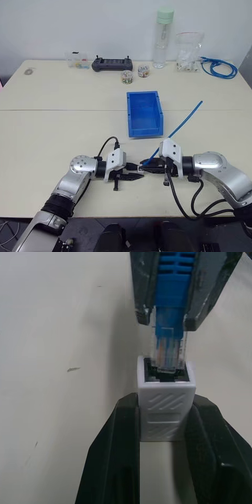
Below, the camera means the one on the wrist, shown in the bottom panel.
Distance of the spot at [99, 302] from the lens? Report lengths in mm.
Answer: 185 mm
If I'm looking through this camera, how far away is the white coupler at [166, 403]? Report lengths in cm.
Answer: 7.7 cm
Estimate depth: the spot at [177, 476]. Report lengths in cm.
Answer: 8.3 cm
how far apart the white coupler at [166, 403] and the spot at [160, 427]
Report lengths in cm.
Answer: 1.3 cm
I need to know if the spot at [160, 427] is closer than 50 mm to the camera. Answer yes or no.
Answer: no
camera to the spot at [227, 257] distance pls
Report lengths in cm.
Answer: 6.0 cm
